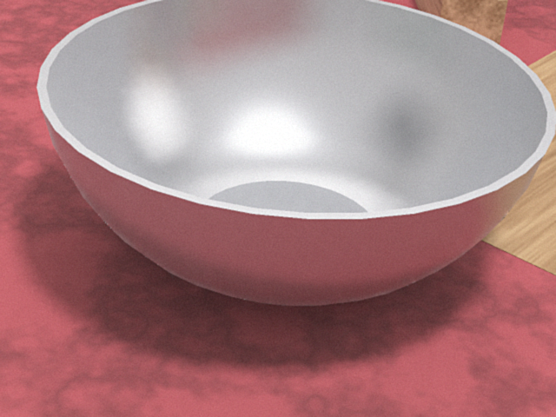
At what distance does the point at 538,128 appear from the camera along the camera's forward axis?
0.37 m

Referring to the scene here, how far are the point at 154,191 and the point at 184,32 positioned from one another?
0.480 feet

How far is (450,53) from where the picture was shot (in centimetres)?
42.7

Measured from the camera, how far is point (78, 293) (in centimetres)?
37.1

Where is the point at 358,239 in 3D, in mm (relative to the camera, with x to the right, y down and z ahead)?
(23, 9, 306)

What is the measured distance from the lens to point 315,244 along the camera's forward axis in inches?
12.04

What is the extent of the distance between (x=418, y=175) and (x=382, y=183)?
15 millimetres

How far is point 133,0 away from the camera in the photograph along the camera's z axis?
23.58 inches

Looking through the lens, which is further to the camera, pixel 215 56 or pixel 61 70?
pixel 215 56

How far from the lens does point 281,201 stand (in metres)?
0.42

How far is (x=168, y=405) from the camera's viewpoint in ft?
1.07

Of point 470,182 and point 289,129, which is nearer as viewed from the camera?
point 470,182

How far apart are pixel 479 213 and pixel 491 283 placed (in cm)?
7.6

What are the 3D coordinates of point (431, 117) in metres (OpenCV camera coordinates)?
(0.061, -0.036, 0.430)

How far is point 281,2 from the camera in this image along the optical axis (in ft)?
1.46

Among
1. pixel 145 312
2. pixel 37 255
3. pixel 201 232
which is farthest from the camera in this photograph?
pixel 37 255

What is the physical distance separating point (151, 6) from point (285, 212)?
0.16m

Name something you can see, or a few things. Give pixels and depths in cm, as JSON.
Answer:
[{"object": "bowl", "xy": [294, 140], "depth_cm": 44.7}]
